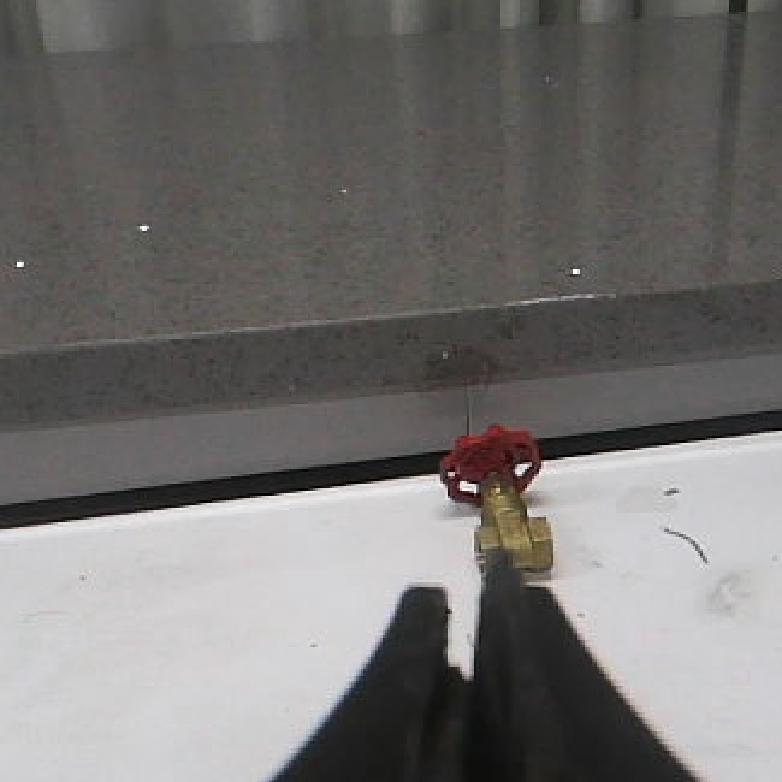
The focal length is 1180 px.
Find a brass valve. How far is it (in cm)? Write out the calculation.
Position in the image: (506, 528)
Edges: (482, 522), (547, 522)
Apparent size = 547 - 482 = 65 px
True size ~ 3.0 cm
Depth = focal length * true size / apparent size = 1180 * 3.0 / 65 = 54.5 cm
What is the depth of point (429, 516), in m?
0.60
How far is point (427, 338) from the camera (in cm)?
59.3
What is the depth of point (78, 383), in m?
0.57
